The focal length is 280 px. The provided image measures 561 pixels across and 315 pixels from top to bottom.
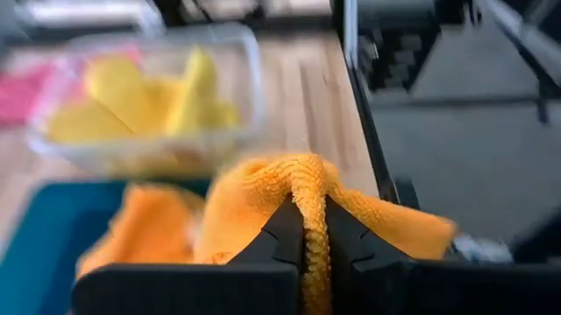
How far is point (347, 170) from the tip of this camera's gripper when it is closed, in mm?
350

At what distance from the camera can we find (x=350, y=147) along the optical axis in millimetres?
472

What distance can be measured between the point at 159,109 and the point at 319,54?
370mm

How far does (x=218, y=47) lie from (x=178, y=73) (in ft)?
0.231

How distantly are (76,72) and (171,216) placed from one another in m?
0.244

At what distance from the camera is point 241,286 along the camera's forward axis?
0.114 ft

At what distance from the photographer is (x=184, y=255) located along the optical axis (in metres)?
0.309

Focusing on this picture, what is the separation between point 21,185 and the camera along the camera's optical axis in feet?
1.437

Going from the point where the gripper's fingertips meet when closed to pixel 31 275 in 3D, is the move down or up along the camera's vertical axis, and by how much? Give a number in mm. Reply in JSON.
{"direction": "down", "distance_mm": 121}

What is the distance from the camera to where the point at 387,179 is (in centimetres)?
42.8

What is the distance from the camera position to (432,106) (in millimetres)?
1843

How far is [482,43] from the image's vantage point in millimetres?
2211

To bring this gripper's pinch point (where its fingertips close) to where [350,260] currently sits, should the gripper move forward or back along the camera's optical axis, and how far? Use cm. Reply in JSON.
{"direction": "back", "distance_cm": 4.9}

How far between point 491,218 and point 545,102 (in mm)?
1051

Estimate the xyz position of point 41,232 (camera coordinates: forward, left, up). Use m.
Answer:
(0.362, 0.311, -0.094)

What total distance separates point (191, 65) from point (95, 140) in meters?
0.151

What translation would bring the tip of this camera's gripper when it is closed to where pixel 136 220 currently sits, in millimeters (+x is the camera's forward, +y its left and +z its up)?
(192, 166, -46)

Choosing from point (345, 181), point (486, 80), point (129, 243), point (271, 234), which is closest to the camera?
point (271, 234)

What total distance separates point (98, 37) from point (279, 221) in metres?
0.744

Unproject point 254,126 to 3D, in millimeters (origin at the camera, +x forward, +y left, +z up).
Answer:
(306, 30, 36)

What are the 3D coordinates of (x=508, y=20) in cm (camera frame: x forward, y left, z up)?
(240.8, -194.3, 119.7)

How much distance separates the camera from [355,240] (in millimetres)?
69

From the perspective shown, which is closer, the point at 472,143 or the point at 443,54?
the point at 472,143

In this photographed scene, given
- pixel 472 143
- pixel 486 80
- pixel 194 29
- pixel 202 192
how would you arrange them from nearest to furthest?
pixel 202 192 < pixel 194 29 < pixel 472 143 < pixel 486 80

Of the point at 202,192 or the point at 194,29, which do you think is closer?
the point at 202,192

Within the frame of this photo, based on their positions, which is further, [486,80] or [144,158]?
[486,80]

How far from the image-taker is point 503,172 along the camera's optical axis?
1563 millimetres
